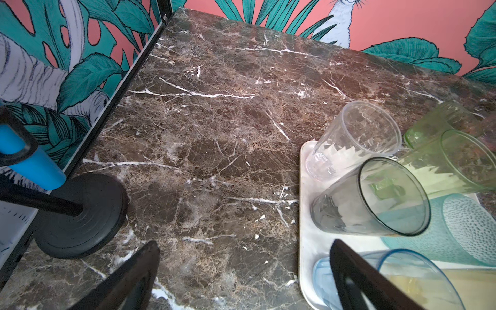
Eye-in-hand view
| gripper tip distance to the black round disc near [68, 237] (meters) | 0.288 |
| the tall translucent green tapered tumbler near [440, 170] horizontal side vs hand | right |
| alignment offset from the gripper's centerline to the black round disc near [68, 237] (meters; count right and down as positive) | [-0.241, 0.120] |
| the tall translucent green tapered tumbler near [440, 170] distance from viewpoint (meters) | 0.239 |
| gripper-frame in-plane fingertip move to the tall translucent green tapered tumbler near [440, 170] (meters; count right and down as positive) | [0.271, 0.043] |
